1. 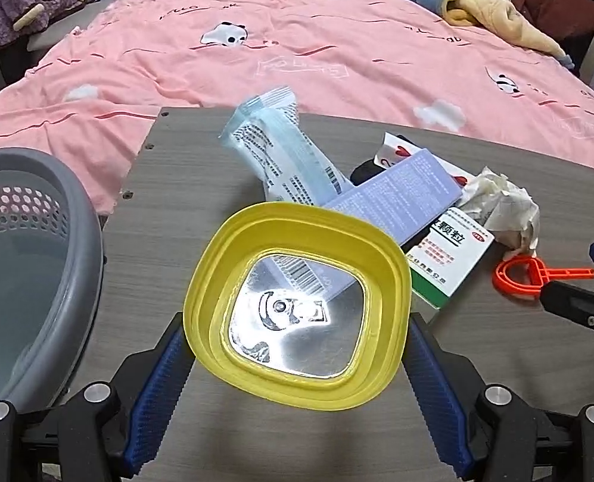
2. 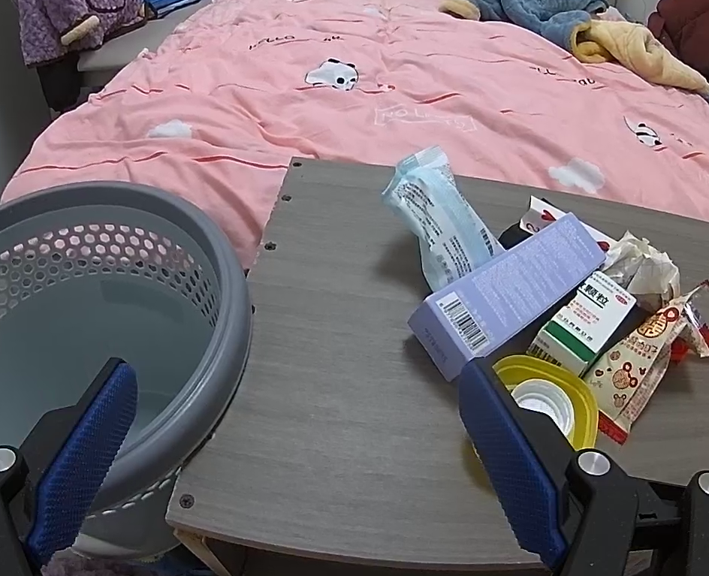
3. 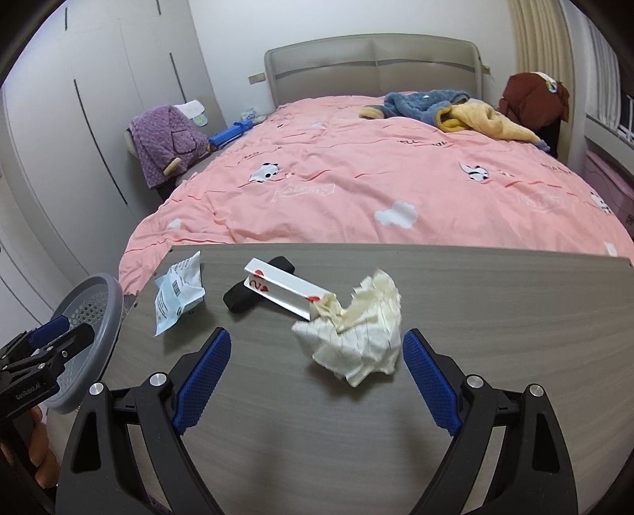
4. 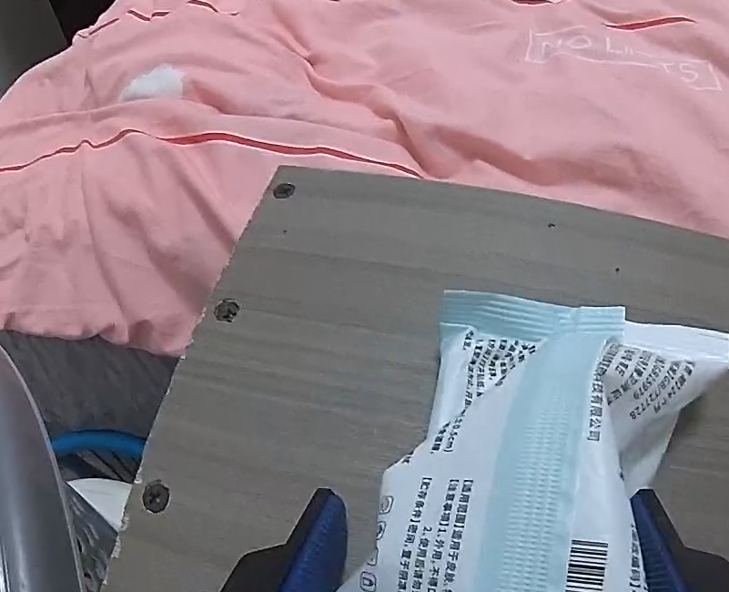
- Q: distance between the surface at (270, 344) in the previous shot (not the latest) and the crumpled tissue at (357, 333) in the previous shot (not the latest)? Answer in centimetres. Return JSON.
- {"value_cm": 8}
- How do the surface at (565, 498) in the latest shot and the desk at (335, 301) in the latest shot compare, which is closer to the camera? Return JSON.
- {"value": "surface at (565, 498) in the latest shot"}
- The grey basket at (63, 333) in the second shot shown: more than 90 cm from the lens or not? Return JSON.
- {"value": false}
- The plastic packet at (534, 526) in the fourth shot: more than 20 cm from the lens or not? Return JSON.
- {"value": false}
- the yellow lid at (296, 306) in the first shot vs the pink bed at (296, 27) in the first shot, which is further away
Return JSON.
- {"value": "pink bed"}
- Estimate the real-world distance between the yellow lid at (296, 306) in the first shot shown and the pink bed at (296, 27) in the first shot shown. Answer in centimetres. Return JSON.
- {"value_cm": 69}
